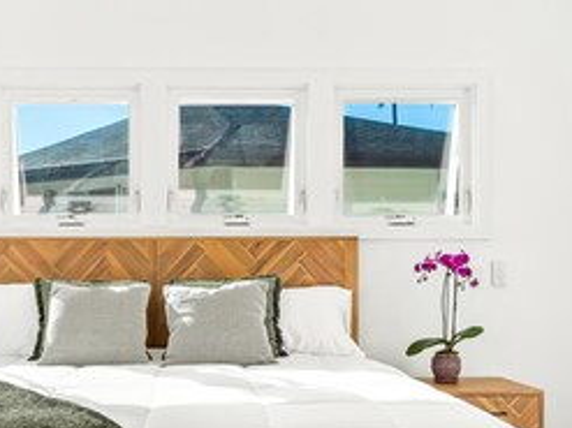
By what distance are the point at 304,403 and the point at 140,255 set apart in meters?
2.09

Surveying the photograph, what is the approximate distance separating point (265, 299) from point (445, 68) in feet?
5.33

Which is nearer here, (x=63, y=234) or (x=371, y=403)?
(x=371, y=403)

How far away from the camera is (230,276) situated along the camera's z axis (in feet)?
14.8

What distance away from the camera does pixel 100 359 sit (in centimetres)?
360

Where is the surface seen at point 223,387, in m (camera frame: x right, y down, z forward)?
(-0.19, 0.52, 2.84)

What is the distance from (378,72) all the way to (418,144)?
1.36 feet

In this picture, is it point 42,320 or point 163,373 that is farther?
point 42,320

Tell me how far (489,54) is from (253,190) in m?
1.33

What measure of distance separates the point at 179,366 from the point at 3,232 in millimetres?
1477

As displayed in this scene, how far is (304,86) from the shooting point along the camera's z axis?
186 inches

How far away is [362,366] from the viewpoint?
3.60 m

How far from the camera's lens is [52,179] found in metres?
4.64

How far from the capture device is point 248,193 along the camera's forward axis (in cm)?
476

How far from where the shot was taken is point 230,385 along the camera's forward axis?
9.54 feet

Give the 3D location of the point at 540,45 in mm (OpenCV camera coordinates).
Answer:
(1233, -821, 4878)

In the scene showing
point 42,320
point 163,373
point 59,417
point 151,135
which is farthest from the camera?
point 151,135

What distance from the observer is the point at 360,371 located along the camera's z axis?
3379 millimetres

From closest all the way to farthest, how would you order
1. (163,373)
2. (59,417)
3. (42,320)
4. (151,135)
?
(59,417) < (163,373) < (42,320) < (151,135)

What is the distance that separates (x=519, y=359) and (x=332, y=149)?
137 centimetres

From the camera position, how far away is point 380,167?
4.84 meters

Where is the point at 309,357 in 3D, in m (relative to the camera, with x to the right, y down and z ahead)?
(0.09, 0.59, 3.93)
